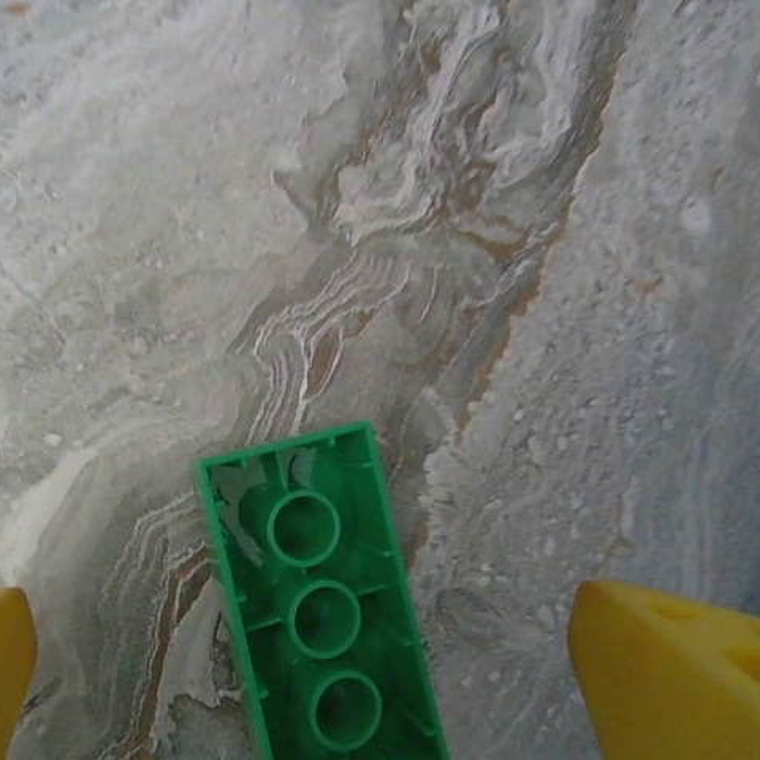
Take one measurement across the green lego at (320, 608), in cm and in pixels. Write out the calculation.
Physical size ≈ 3.1 cm
Endpoints: (232, 629), (408, 589)
Size in the image = sqrt((408 - 232)^2 + (629 - 589)^2) = 180 px
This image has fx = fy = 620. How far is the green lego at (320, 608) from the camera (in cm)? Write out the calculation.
Distance from the camera = focal length * physical size / size in the image = 620 * 3.1 / 180 = 10.7 cm
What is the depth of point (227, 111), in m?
0.135
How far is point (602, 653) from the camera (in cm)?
8.5
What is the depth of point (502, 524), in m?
0.142
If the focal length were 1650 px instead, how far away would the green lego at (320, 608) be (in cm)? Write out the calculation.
Distance from the camera = focal length * physical size / size in the image = 1650 * 3.1 / 180 = 28.4 cm
